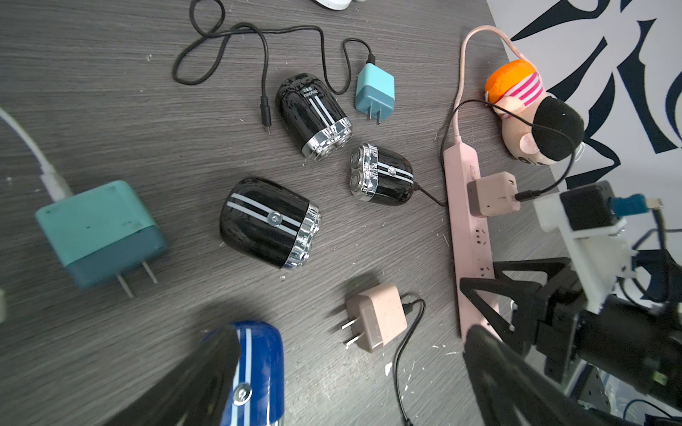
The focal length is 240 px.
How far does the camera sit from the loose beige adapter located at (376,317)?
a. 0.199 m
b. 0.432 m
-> a
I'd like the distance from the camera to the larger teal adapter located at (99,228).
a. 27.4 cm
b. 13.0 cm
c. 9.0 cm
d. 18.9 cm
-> b
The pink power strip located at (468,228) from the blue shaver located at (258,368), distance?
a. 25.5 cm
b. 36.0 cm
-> a
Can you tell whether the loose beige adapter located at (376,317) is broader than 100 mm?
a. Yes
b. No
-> b
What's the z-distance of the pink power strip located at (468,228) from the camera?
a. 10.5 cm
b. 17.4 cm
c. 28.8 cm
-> c
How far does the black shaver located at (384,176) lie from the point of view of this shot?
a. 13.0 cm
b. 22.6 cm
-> b
